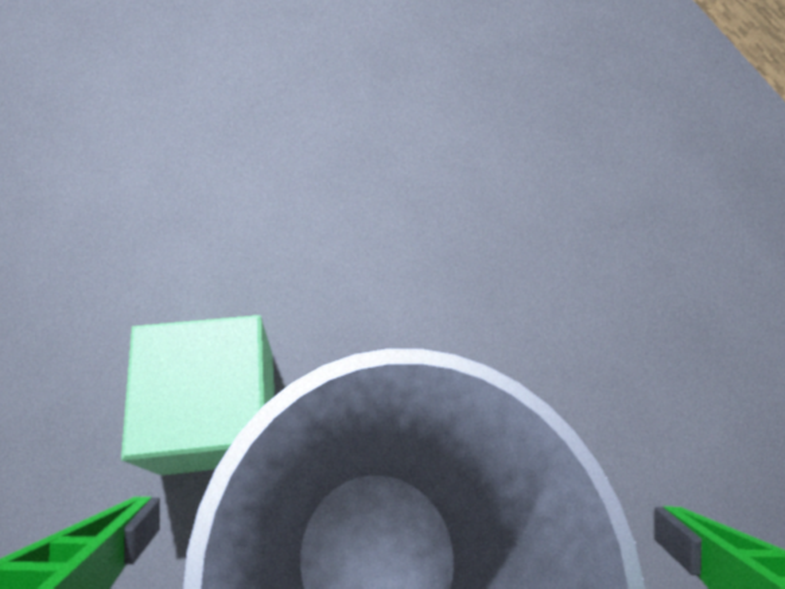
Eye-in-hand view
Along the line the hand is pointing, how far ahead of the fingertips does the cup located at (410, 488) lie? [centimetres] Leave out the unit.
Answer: 7.6
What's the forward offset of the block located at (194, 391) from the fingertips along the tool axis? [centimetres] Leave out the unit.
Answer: 5.0
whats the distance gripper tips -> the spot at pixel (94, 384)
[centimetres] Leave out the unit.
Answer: 14.6
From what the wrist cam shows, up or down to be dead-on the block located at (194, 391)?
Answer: up
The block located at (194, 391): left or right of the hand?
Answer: left
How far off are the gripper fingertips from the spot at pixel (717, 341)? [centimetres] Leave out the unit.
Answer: 18.2
